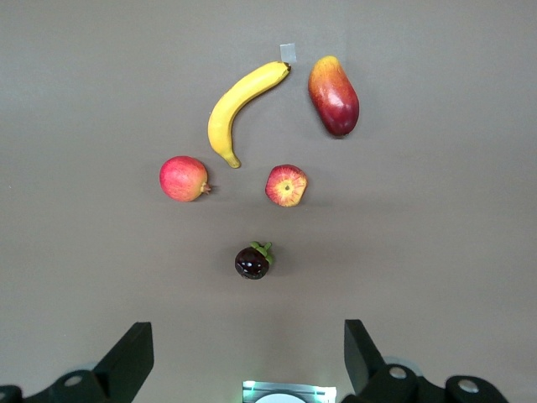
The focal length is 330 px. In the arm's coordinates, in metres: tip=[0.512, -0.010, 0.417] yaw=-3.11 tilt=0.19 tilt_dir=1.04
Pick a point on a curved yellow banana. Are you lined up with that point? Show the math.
Curved yellow banana: at (226, 109)
Spot straight below the gripper: (288, 187)
Gap right in the picture ~ -0.098 m
Gap up in the picture ~ 0.121 m
Picture right, in the arm's axes = (cos(yaw), sin(yaw)) = (cos(-3.11), sin(-3.11)) = (-1.000, -0.032)
Picture up, in the arm's axes = (-sin(yaw), cos(yaw)) = (0.032, -1.000)
Move = gap right * picture right + gap up * picture up = -0.098 * (-1.000, -0.032) + 0.121 * (0.032, -1.000) = (0.102, -0.118) m
Target = tip + move = (0.512, -0.010) + (0.102, -0.118) = (0.614, -0.128) m
Length of the move = sqrt(0.102**2 + (-0.118)**2) = 0.156 m
Lined up (within 0.02 m)? 0.156 >= 0.02, so no
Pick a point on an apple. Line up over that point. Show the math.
Apple: at (286, 185)
Spot straight below the gripper: (288, 187)
Gap right in the picture ~ -0.002 m
Gap up in the picture ~ 0.003 m
Picture right, in the arm's axes = (cos(yaw), sin(yaw)) = (cos(-3.11), sin(-3.11)) = (-1.000, -0.032)
Picture up, in the arm's axes = (-sin(yaw), cos(yaw)) = (0.032, -1.000)
Move = gap right * picture right + gap up * picture up = -0.002 * (-1.000, -0.032) + 0.003 * (0.032, -1.000) = (0.002, -0.003) m
Target = tip + move = (0.512, -0.010) + (0.002, -0.003) = (0.514, -0.013) m
Length of the move = sqrt(0.002**2 + (-0.003)**2) = 0.004 m
Lined up before moving (within 0.02 m)? 0.004 < 0.02, so yes
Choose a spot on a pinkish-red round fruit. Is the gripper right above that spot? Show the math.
Pinkish-red round fruit: at (184, 177)
Spot straight below the gripper: (288, 187)
Gap right in the picture ~ -0.166 m
Gap up in the picture ~ 0.017 m
Picture right, in the arm's axes = (cos(yaw), sin(yaw)) = (cos(-3.11), sin(-3.11)) = (-1.000, -0.032)
Picture up, in the arm's axes = (-sin(yaw), cos(yaw)) = (0.032, -1.000)
Move = gap right * picture right + gap up * picture up = -0.166 * (-1.000, -0.032) + 0.017 * (0.032, -1.000) = (0.167, -0.012) m
Target = tip + move = (0.512, -0.010) + (0.167, -0.012) = (0.679, -0.022) m
Length of the move = sqrt(0.167**2 + (-0.012)**2) = 0.167 m
Lined up (within 0.02 m)? 0.167 >= 0.02, so no
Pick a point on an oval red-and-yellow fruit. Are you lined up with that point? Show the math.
Oval red-and-yellow fruit: at (334, 96)
Spot straight below the gripper: (288, 187)
Gap right in the picture ~ 0.069 m
Gap up in the picture ~ 0.137 m
Picture right, in the arm's axes = (cos(yaw), sin(yaw)) = (cos(-3.11), sin(-3.11)) = (-1.000, -0.032)
Picture up, in the arm's axes = (-sin(yaw), cos(yaw)) = (0.032, -1.000)
Move = gap right * picture right + gap up * picture up = 0.069 * (-1.000, -0.032) + 0.137 * (0.032, -1.000) = (-0.065, -0.139) m
Target = tip + move = (0.512, -0.010) + (-0.065, -0.139) = (0.447, -0.149) m
Length of the move = sqrt((-0.065)**2 + (-0.139)**2) = 0.153 m
Lined up (within 0.02 m)? 0.153 >= 0.02, so no
